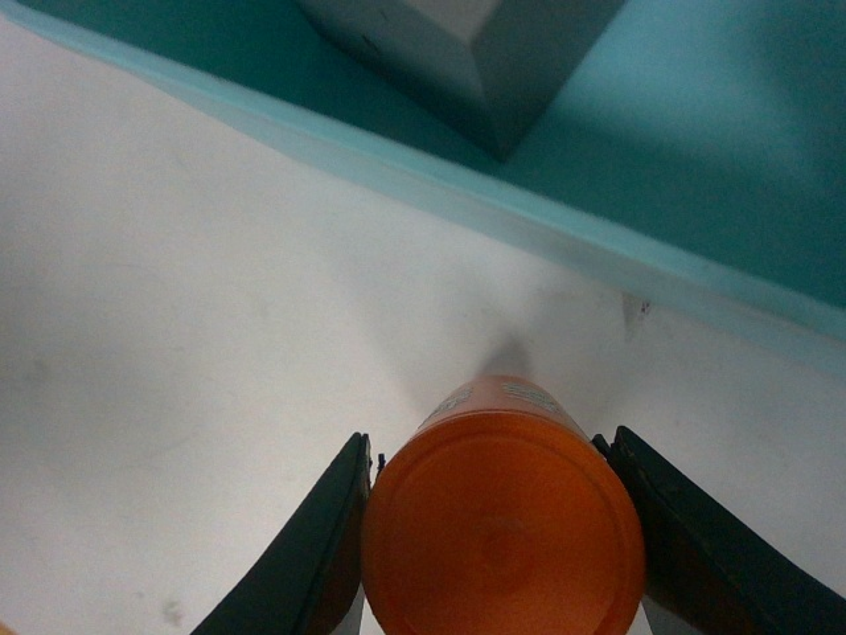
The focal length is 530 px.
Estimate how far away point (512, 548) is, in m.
0.08
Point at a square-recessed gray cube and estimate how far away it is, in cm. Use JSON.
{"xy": [485, 62], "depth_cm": 11.8}
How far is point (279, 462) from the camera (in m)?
0.20
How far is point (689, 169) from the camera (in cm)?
17.2
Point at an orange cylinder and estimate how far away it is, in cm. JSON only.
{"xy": [500, 529], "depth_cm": 7.9}
